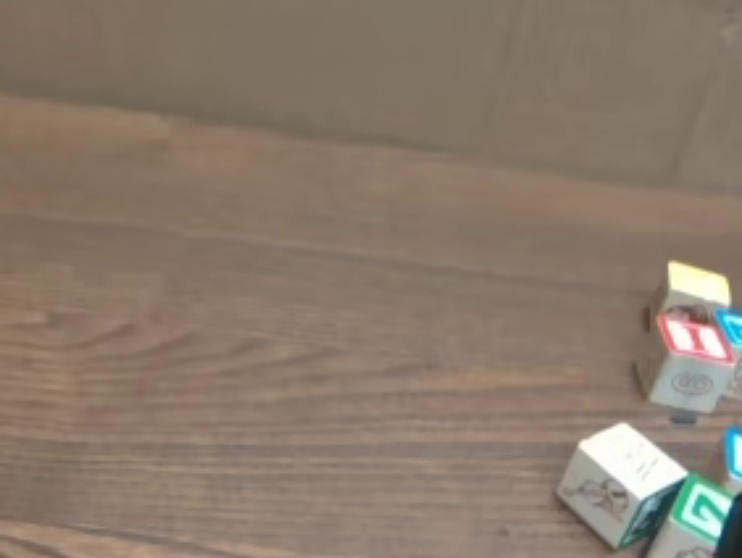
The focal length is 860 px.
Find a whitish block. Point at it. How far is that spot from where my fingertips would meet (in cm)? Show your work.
Where the fingertips would meet: pixel (246, 539), depth ≈ 9.5 cm
Whitish block: pixel (624, 480), depth ≈ 30.9 cm
Forward = object depth - fingertip depth = 30.9 - 9.5 = 21.4 cm
Right of the fingertips ≈ 13.5 cm
Down from the fingertips ≈ 5.5 cm
Distance = sqrt(forward^2 + right^2 + down^2) = sqrt(21.4^2 + 13.5^2 + 5.5^2) = 25.9 cm
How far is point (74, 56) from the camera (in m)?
0.598
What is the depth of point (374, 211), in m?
0.526
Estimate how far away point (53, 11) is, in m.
0.583
